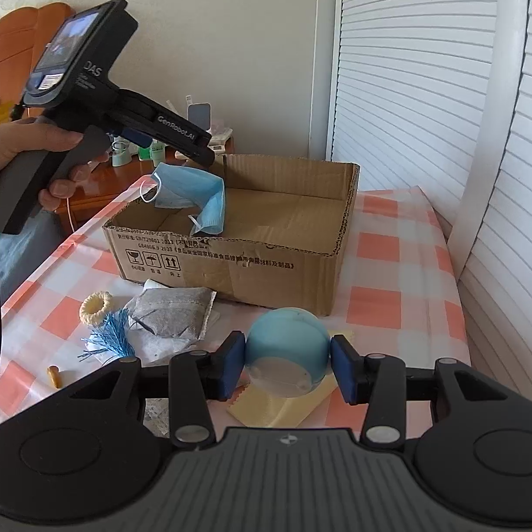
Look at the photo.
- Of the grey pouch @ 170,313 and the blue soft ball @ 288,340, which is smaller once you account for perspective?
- The blue soft ball
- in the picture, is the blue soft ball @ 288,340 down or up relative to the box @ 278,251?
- Down
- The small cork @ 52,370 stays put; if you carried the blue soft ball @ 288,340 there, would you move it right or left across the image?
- Left
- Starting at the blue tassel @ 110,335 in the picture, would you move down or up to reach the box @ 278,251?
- Up
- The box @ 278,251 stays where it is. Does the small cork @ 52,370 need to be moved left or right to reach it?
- Right
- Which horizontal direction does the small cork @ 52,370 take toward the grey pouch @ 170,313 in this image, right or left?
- Right
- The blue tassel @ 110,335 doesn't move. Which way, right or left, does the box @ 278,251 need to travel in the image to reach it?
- Left
